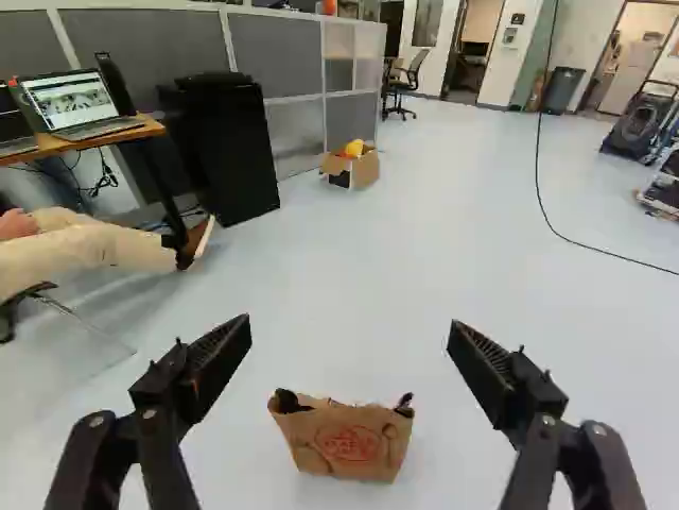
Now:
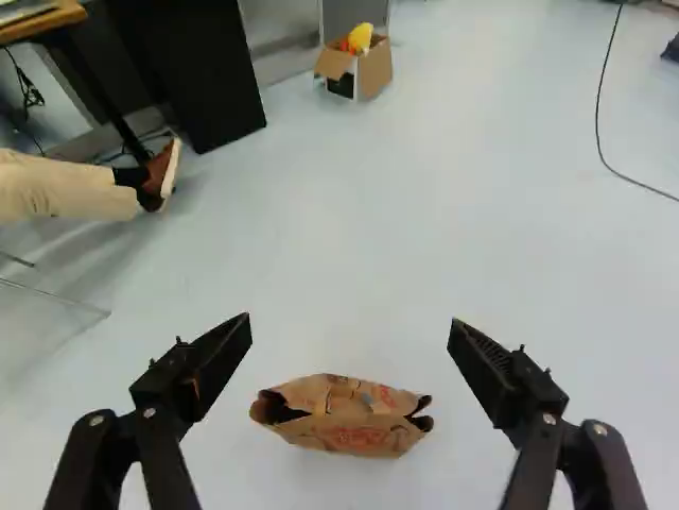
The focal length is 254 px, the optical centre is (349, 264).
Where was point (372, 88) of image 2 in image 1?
[364, 182]
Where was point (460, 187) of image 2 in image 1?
[438, 252]
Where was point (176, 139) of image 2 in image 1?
[211, 215]
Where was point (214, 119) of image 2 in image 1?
[242, 201]
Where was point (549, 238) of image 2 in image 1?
[515, 290]
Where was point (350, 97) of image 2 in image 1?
[347, 187]
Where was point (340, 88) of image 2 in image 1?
[338, 181]
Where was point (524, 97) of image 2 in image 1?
[485, 186]
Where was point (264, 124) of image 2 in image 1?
[279, 206]
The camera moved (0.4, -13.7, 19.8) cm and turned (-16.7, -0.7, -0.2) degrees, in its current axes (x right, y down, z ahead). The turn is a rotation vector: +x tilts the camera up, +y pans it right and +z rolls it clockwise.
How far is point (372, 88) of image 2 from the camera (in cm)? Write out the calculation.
Match in image 1: (364, 182)
Lens distortion: small
With the camera's turn undone = (364, 182) rotated by (16.7, 0.7, 0.2) degrees = (370, 89)
Disparity in x = 370 - 372 = -2 px, too small to triangulate
Depth: about 177.6 cm
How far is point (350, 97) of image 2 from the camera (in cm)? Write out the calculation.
Match in image 1: (347, 187)
Lens distortion: small
With the camera's turn undone = (347, 187) rotated by (16.7, 0.7, 0.2) degrees = (351, 95)
Disparity in y = 95 - 97 = -2 px, too small to triangulate
Depth: about 176.6 cm
